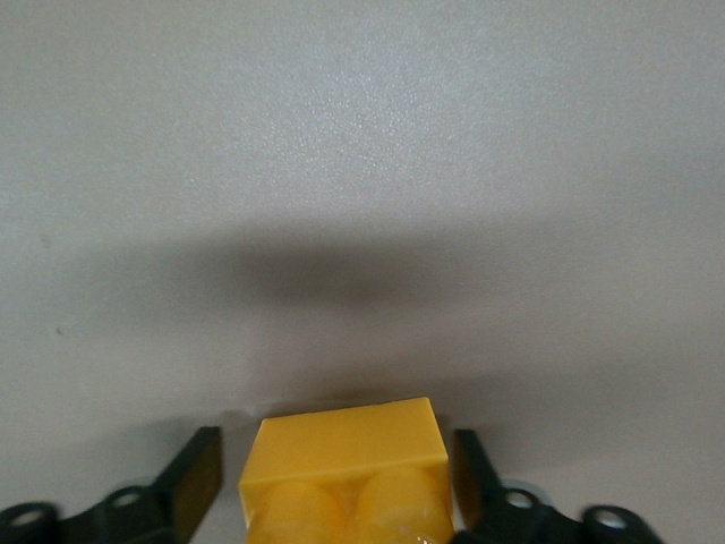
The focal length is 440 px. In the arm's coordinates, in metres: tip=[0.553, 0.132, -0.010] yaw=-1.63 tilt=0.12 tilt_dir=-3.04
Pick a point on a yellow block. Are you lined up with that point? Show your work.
Yellow block: at (351, 475)
Spot straight below the gripper: (338, 442)
Error right in the image ≈ 0.005 m
Error up in the image ≈ 0.013 m (measured in the arm's xy plane; from this camera angle, the point appears below the landing spot)
Image right, in the arm's axes = (cos(yaw), sin(yaw)) = (cos(-1.63), sin(-1.63)) = (-0.059, -0.998)
Image up, in the arm's axes = (-sin(yaw), cos(yaw)) = (0.998, -0.059)
Move = error right × image right + error up × image up = 0.005 × (-0.059, -0.998) + 0.013 × (0.998, -0.059) = (0.013, -0.006) m
New position = tip + move = (0.553, 0.132) + (0.013, -0.006) = (0.566, 0.126) m
Length of the move = √(0.013² + (-0.006)²) = 0.014 m
Lined up (within 0.02 m)? 0.014 < 0.02, so yes
